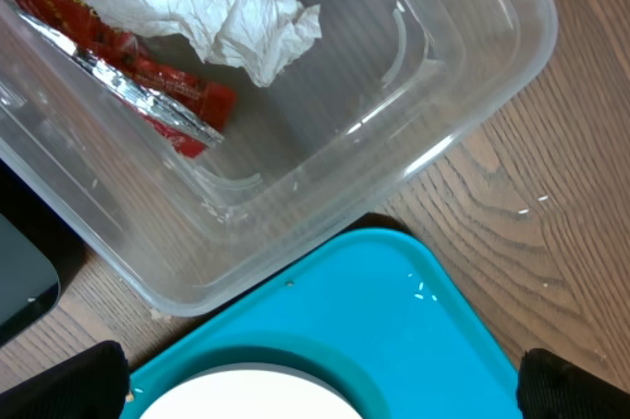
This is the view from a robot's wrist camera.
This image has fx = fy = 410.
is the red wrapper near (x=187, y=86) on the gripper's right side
No.
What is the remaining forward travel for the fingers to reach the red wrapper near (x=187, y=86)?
~14.8 cm.
